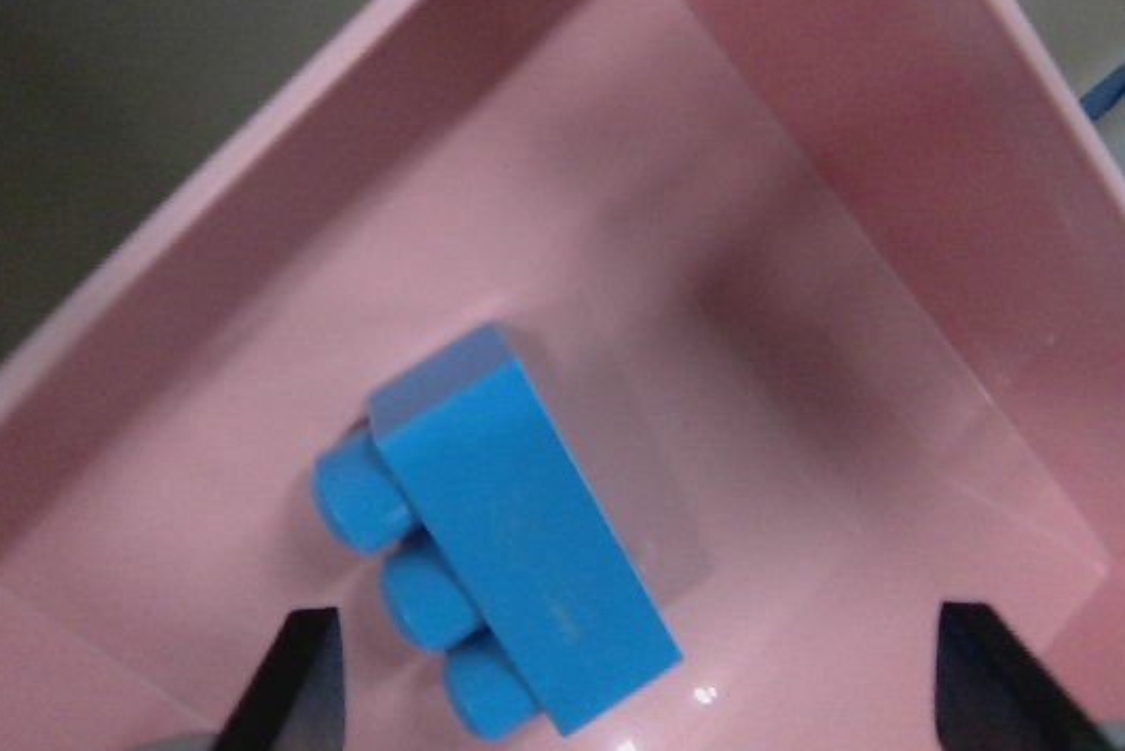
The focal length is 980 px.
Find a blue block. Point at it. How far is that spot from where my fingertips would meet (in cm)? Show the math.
Where the fingertips would meet: pixel (644, 615), depth ≈ 16.0 cm
Blue block: pixel (517, 555), depth ≈ 23.3 cm
Forward = object depth - fingertip depth = 23.3 - 16.0 = 7.3 cm
Right of the fingertips ≈ -2.5 cm
Down from the fingertips ≈ 1.2 cm
Total distance = sqrt(forward^2 + right^2 + down^2) = sqrt(7.3^2 + (-2.5)^2 + 1.2^2) = 7.8 cm
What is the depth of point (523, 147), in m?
0.25
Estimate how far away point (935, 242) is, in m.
0.25
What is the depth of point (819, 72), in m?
0.23
